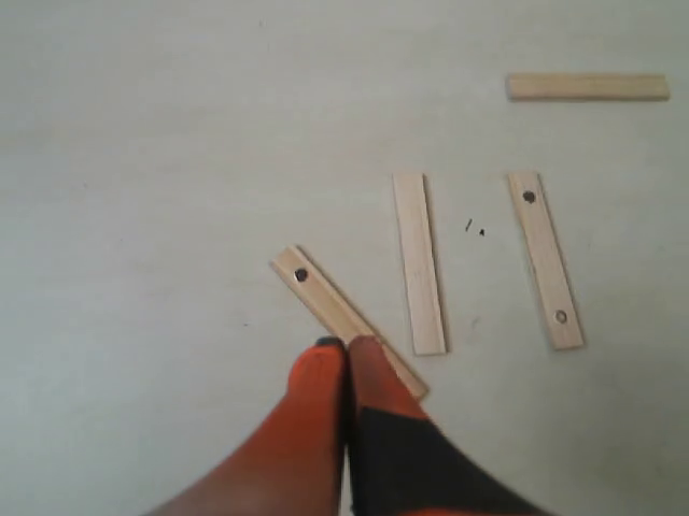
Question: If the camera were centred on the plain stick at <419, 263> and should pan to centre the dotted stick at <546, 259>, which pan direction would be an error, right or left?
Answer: left

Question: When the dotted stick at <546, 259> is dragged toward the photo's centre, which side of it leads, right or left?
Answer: left

